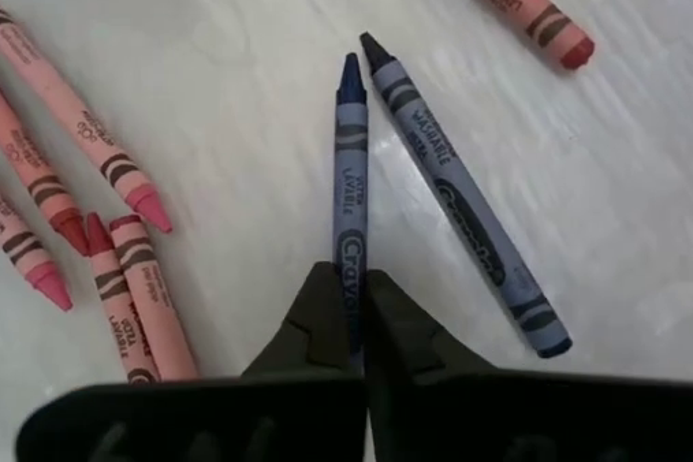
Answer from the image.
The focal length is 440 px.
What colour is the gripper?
The gripper is black.
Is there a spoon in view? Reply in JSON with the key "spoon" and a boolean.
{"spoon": false}
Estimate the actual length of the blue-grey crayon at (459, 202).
It measures roughly 8.4 cm.
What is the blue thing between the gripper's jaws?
A crayon
